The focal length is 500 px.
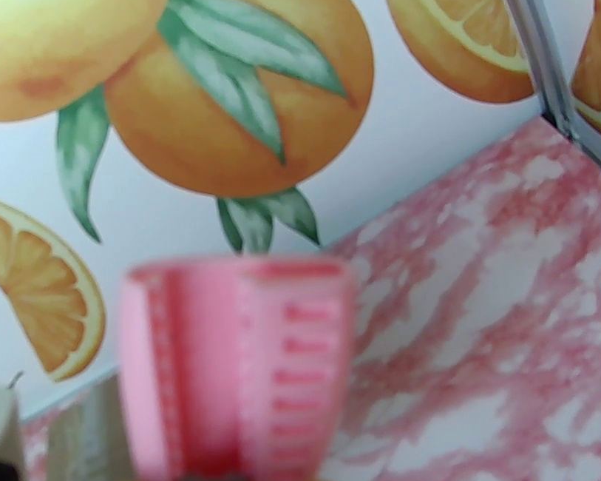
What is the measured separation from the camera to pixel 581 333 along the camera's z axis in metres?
0.36

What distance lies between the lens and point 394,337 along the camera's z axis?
0.46 meters

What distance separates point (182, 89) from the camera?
451 millimetres

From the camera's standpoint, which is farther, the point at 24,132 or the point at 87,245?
the point at 87,245

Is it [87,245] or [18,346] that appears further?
[18,346]

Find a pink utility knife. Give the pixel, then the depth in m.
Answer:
(233, 374), 0.069 m

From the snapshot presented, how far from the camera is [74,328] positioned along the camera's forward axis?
617 mm

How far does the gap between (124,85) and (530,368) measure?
0.44 metres

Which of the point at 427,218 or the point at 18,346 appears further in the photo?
the point at 18,346

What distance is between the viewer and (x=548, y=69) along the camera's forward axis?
1.585ft

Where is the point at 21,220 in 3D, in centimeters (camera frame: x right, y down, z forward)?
(-31.5, -2.6, 49.7)

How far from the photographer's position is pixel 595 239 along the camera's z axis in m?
0.40

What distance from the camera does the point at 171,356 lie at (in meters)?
0.07

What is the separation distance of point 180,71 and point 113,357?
0.43 meters

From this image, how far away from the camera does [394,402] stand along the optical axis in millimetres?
414

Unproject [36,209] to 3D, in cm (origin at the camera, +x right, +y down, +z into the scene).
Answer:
(-29.2, -3.8, 49.4)

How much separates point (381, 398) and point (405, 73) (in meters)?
0.32

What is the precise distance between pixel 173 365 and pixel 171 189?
47.2 centimetres
